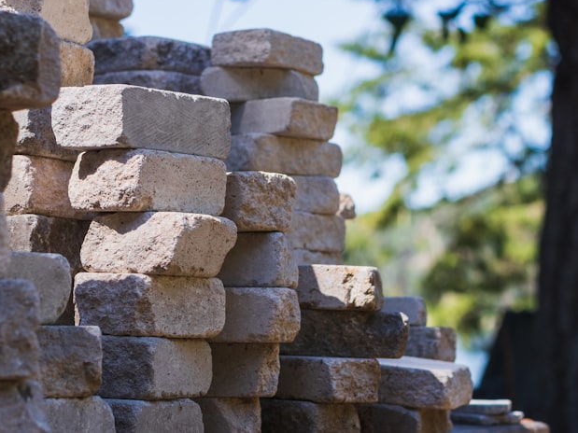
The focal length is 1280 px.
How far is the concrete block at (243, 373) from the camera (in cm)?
469.9
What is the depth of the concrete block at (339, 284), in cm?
512.5
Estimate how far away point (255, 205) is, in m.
4.719
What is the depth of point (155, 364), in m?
4.309
